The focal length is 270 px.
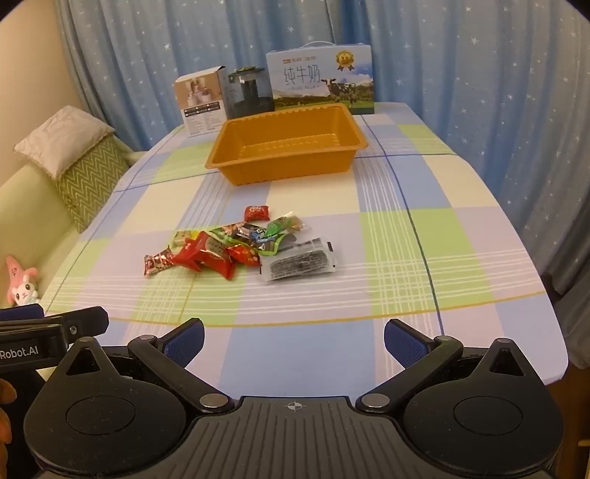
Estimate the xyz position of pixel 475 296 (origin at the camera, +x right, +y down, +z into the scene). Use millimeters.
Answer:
(206, 47, 264)

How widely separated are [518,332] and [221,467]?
32.0cm

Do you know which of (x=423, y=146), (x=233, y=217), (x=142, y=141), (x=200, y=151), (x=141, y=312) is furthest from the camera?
(x=142, y=141)

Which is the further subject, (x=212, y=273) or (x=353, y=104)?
(x=353, y=104)

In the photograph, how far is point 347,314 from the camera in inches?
10.99

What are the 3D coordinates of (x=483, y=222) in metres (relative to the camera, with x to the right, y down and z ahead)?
(0.281, -0.048, 0.339)

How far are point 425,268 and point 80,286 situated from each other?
52.7 centimetres

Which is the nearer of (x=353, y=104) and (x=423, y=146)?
(x=423, y=146)

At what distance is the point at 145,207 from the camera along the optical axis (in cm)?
49.3

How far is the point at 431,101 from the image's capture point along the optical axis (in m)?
0.735

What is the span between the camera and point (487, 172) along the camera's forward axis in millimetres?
823

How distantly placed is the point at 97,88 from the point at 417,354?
5.971 feet

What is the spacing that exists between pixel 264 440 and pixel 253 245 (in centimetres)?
30.8

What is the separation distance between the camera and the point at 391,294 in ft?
0.943

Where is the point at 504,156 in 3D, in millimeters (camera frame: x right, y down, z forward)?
(806, -380, 782)

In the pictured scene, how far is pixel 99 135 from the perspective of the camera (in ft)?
3.380

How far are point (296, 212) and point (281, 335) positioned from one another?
201 mm

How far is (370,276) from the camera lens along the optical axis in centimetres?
31.0

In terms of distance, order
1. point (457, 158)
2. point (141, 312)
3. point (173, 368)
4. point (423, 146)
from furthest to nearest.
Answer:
point (423, 146)
point (457, 158)
point (141, 312)
point (173, 368)

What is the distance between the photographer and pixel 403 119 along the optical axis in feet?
2.074

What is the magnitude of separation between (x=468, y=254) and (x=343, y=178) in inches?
9.78

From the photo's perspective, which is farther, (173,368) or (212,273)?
(212,273)

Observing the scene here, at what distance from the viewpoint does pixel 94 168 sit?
1.032 meters
